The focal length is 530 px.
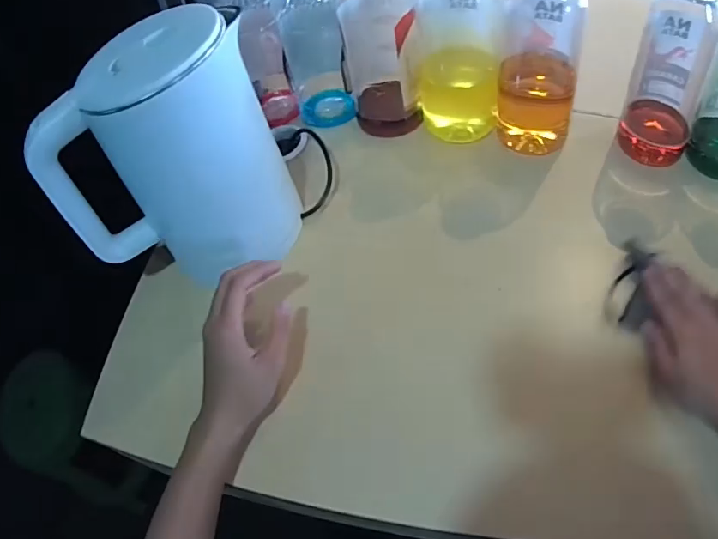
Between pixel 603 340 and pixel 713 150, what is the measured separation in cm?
29.2

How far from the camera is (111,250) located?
456 millimetres

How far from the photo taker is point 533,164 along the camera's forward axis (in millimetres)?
540

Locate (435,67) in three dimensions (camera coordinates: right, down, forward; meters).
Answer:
(0.076, -0.222, 0.544)

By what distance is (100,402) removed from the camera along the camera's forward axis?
0.466 m

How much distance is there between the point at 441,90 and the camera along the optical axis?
1.857 ft

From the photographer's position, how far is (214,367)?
0.402 metres

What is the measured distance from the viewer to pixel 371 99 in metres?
0.583

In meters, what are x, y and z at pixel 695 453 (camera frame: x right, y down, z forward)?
(0.260, 0.144, 0.335)

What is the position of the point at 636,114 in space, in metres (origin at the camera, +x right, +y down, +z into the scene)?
(0.309, -0.186, 0.528)

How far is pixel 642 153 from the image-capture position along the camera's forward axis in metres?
0.521

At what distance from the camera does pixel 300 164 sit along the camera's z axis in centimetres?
61.0

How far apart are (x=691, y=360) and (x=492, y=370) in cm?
16.6

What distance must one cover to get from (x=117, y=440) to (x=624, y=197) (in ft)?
1.836

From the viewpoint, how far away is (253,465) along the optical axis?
413 mm
